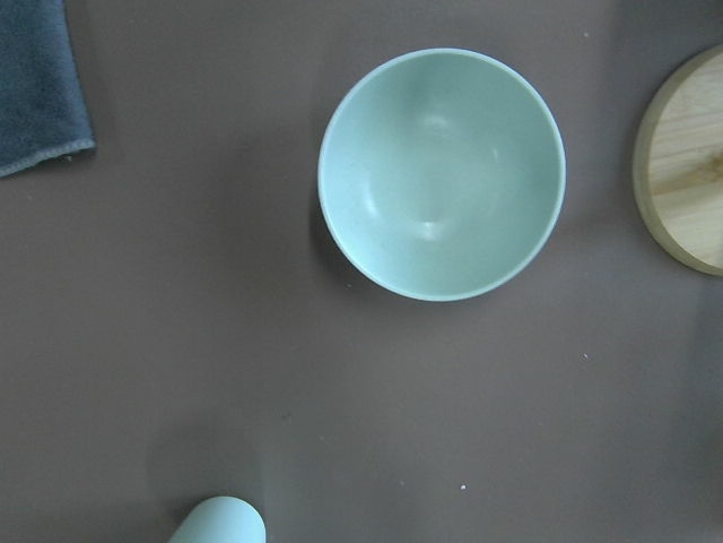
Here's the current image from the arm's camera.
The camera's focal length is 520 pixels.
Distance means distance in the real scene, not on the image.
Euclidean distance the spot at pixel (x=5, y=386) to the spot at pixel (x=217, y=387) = 5.7 inches
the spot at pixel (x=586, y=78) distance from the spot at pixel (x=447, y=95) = 4.0 inches
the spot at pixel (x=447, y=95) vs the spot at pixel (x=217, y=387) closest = the spot at pixel (x=447, y=95)
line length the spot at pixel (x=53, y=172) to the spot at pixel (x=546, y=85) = 12.5 inches
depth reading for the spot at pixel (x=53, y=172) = 13.1 inches
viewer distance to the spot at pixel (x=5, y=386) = 14.0 inches
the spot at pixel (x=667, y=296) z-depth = 14.0 inches
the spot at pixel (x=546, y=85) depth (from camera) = 13.0 inches
